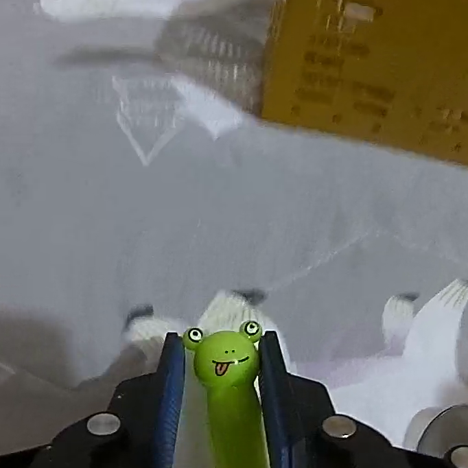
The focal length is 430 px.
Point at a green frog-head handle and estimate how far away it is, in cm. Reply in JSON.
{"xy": [225, 357], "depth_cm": 10.8}
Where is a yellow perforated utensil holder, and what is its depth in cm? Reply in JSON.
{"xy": [416, 32], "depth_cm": 16.0}
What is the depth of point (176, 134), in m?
0.200
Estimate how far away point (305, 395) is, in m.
0.086
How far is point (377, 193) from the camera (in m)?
0.194
